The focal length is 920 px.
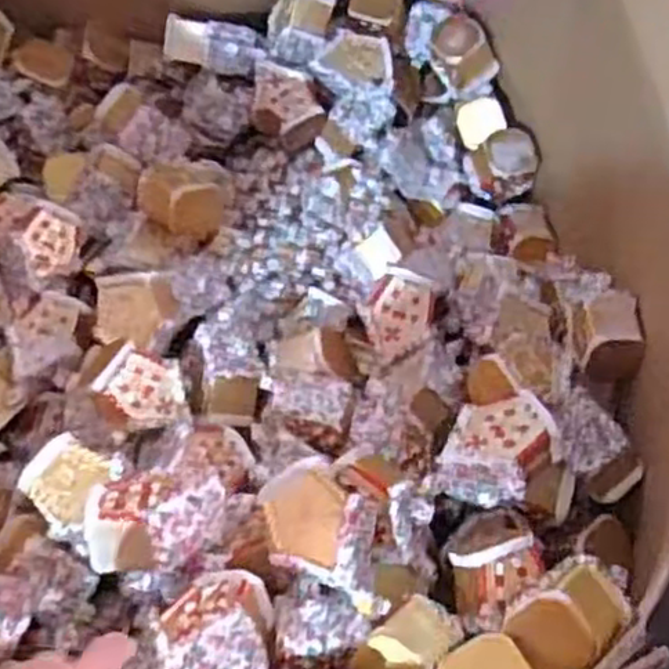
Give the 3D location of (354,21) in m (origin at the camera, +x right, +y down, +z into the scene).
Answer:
(0.023, -0.343, 1.003)

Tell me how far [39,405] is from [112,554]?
29.5cm

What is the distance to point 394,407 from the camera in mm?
688

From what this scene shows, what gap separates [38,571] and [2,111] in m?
0.510

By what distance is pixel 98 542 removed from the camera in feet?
1.903

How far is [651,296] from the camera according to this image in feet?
2.318

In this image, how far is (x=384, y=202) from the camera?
896 millimetres

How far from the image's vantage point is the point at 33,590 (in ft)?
2.017

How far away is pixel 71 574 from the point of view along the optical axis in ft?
2.115

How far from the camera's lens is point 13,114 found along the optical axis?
95.5 centimetres

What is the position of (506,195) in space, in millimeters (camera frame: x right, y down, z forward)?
(188, -151, 984)

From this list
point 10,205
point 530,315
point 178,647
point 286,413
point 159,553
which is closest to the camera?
point 178,647

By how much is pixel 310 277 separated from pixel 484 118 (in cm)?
25.9

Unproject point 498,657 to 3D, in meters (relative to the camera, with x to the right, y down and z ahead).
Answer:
(0.094, 0.185, 0.521)

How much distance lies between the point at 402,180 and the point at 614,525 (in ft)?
1.419

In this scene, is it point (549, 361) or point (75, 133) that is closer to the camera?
point (549, 361)

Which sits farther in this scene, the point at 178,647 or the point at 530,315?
the point at 530,315

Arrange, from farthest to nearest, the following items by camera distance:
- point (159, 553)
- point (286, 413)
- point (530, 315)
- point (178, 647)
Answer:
point (530, 315) → point (286, 413) → point (159, 553) → point (178, 647)

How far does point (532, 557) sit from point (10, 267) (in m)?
0.517

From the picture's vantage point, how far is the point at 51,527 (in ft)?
2.084

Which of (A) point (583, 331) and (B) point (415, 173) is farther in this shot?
(B) point (415, 173)

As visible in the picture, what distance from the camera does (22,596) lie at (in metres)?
0.604

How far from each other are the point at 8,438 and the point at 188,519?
303 millimetres
